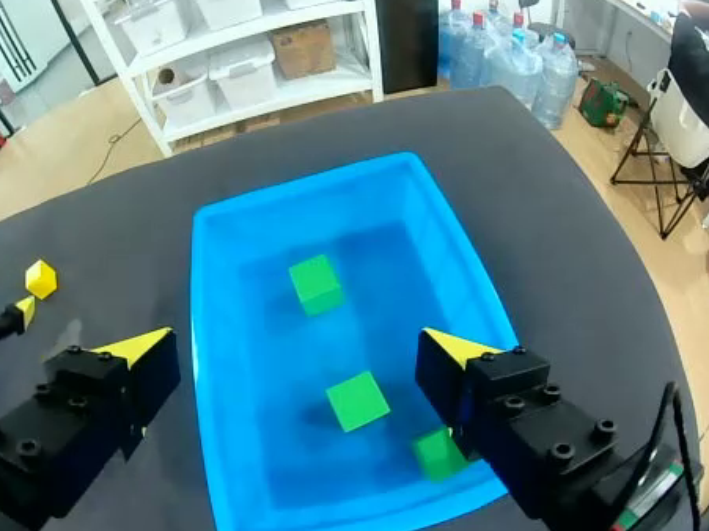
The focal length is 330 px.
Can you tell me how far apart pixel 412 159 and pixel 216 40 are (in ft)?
4.223

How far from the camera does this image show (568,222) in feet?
0.891

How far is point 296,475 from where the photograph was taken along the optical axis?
19.0 cm

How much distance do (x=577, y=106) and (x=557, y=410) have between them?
196.5 cm

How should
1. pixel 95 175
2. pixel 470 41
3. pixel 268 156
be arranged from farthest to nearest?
1. pixel 95 175
2. pixel 470 41
3. pixel 268 156

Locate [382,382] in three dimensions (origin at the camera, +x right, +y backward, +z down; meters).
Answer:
(0.021, -0.220, 0.081)

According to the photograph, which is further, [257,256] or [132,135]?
[132,135]

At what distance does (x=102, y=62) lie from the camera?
207.8cm

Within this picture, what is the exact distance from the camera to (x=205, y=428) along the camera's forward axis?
0.495 ft

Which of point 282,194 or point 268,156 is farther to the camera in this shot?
point 268,156

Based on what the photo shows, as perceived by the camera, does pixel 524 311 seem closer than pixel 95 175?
Yes

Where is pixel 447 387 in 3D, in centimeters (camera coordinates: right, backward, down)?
(3.0, -9.9, 3.9)

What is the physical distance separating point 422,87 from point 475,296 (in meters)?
1.708

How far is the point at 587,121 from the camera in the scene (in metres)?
1.317

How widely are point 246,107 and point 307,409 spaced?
1.489 m

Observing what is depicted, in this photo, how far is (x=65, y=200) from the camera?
0.351 meters

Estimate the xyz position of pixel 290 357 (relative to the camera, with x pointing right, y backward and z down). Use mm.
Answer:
(-45, -232, 68)

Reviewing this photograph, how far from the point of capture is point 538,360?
79mm

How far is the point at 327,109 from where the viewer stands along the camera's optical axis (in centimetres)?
151.2

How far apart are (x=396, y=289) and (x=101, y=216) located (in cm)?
36.3

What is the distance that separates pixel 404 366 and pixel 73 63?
3.872 meters

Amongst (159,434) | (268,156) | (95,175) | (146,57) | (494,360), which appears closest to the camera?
(494,360)

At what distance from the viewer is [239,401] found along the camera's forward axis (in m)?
0.198
